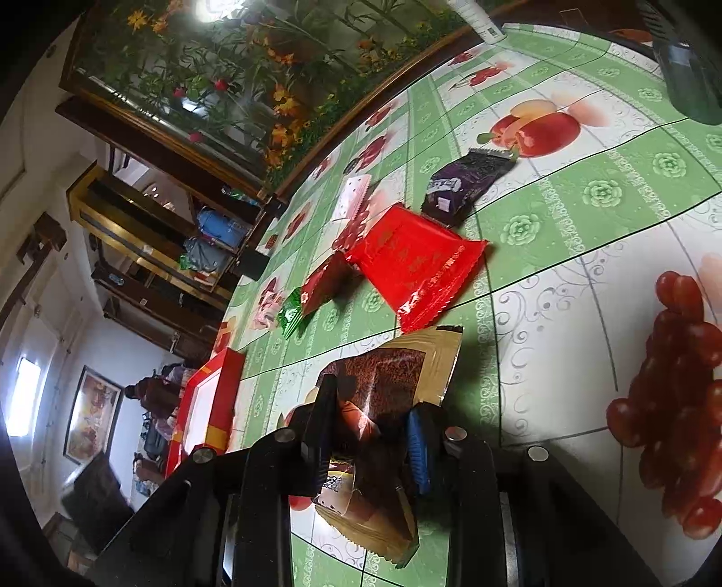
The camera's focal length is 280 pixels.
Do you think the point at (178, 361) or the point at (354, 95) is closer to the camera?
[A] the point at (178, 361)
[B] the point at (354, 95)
[B] the point at (354, 95)
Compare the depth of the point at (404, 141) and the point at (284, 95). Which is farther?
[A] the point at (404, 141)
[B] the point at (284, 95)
[B] the point at (284, 95)
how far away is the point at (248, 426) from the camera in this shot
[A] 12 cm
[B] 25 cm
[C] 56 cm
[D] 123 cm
[B] 25 cm
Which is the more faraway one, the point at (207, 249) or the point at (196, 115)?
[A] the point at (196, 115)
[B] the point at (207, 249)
[B] the point at (207, 249)
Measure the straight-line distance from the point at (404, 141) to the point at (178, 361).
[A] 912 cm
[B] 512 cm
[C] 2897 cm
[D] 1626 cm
[B] 512 cm
